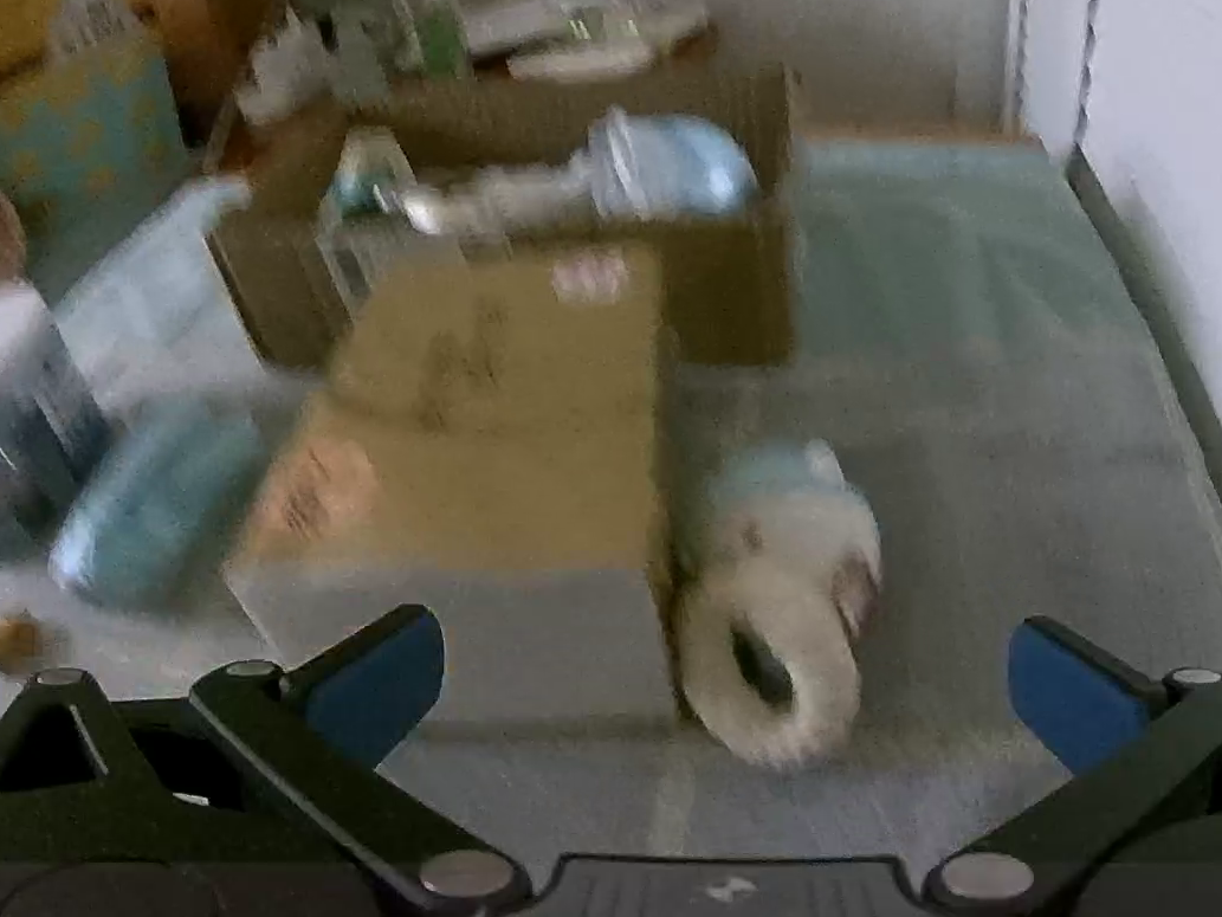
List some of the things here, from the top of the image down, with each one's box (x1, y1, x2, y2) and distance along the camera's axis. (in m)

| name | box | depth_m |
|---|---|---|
| cardboard box | [209, 67, 800, 368] | 0.283 |
| cardboard box | [225, 245, 678, 730] | 0.194 |
| white plush toy | [677, 441, 881, 769] | 0.191 |

